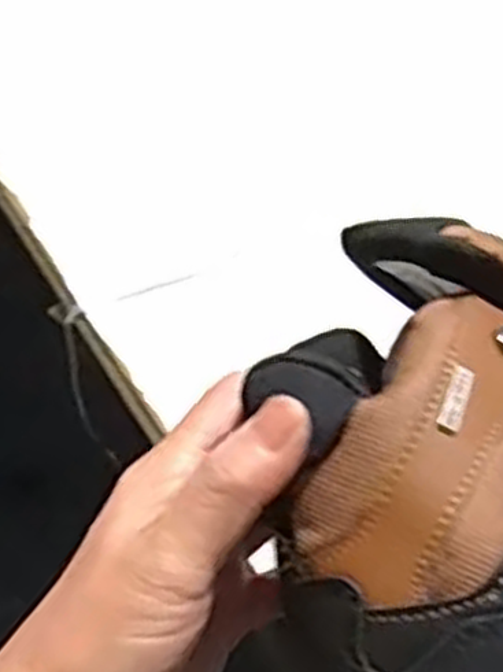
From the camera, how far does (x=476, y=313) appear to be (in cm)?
28.5

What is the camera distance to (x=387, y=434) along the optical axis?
0.838 feet

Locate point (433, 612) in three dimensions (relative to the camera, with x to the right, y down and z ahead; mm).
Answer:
(44, 66, 244)

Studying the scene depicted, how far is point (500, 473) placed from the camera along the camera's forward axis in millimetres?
253

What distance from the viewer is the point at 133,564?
0.261 metres

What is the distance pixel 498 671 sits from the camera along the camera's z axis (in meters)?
0.239

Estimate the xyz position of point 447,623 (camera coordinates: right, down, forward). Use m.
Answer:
(0.047, 0.069, 0.243)

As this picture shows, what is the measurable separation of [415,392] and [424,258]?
0.220 ft

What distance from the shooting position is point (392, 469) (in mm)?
252

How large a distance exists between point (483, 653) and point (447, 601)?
1.4cm

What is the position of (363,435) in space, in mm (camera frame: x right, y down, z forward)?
(28, 25, 258)

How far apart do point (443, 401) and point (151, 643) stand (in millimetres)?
95

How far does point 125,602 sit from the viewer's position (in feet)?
0.843

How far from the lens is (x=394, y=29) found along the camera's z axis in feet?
2.580

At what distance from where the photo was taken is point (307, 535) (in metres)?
0.265

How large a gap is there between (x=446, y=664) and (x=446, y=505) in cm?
3.7

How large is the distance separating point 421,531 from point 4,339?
80.6 cm
